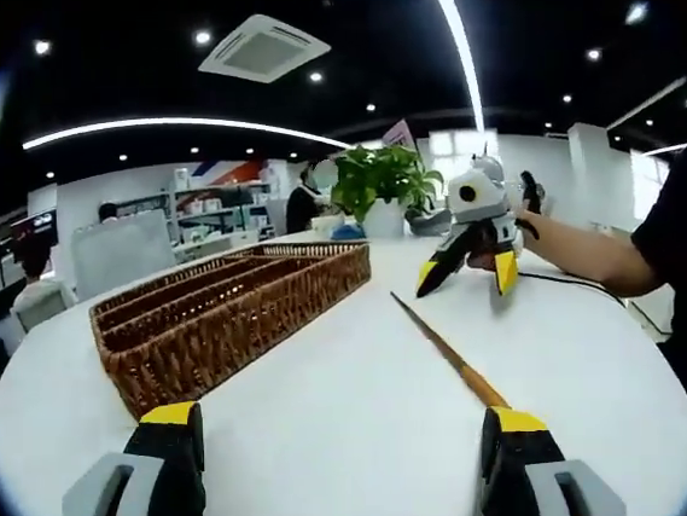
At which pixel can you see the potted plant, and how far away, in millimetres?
(383,184), 728 millimetres
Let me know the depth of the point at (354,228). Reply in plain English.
Along the camera's viewing axis, the point at (354,228) is 856 millimetres out.
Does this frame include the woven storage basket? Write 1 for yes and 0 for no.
1
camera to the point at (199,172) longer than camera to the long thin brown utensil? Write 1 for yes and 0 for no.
1
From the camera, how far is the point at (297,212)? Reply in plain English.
From the viewpoint of this photo, the point at (297,212) is 1661 millimetres away.
